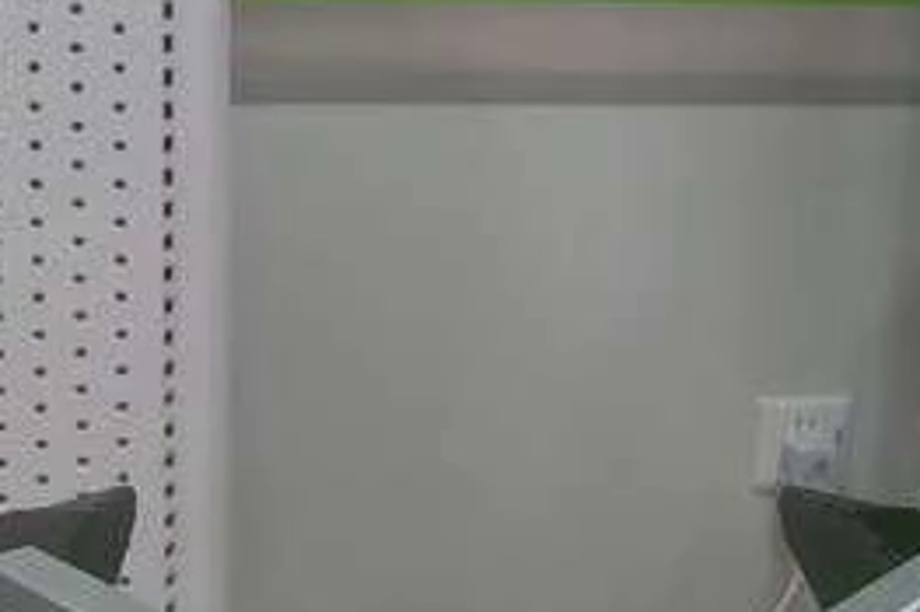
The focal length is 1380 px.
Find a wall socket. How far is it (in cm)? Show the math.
Location: (799, 424)
Opposite edges: (757, 444), (848, 444)
Size in the image = 848 − 757 = 91 px
Physical size ≈ 8.1 cm
Depth = focal length × physical size / size in the image = 1380 × 8.1 / 91 = 122.8 cm
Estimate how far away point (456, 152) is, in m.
1.136
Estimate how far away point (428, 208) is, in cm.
114.2
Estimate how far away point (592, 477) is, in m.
1.205
